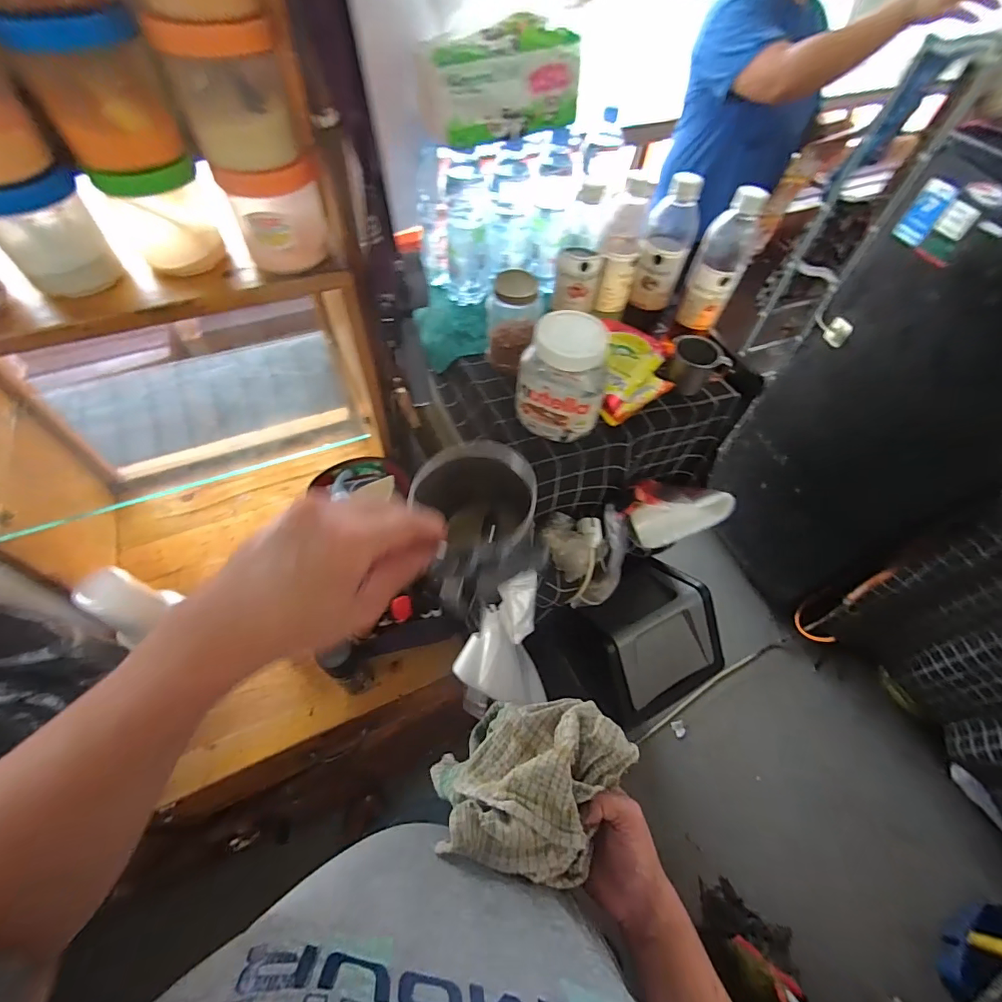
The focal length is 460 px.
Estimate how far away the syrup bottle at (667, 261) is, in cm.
67.1
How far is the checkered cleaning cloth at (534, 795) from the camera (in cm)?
40.1
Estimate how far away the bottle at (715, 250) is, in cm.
66.5
